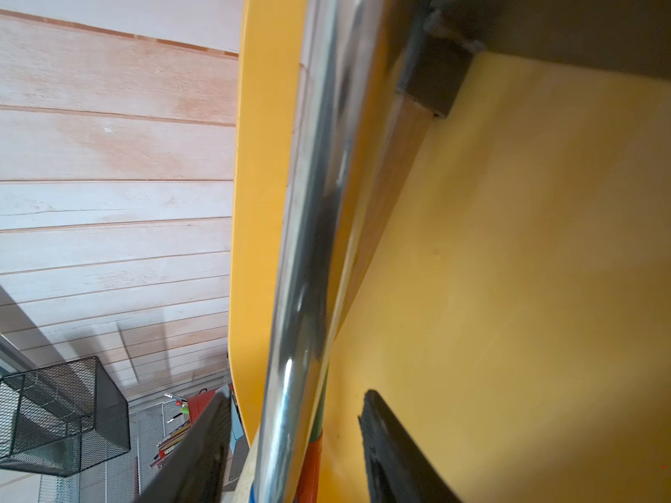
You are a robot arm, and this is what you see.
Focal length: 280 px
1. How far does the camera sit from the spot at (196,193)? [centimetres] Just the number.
34.4
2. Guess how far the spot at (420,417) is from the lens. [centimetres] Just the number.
17.2
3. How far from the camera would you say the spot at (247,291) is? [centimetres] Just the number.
26.0
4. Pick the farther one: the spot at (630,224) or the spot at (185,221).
spot at (185,221)
